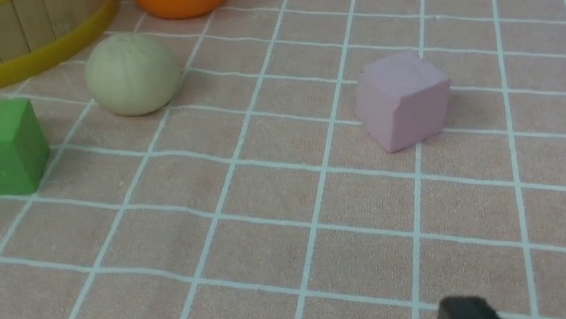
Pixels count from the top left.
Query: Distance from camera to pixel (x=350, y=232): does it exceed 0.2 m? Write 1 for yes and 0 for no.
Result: 1
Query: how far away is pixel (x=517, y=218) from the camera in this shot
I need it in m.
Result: 0.315 m
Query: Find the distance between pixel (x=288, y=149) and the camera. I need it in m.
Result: 0.356 m
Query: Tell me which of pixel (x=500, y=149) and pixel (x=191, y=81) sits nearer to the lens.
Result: pixel (x=500, y=149)
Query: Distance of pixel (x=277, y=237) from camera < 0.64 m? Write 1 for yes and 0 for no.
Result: 1
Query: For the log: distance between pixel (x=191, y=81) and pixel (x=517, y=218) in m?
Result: 0.207 m
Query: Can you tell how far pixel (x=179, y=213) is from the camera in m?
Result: 0.323 m
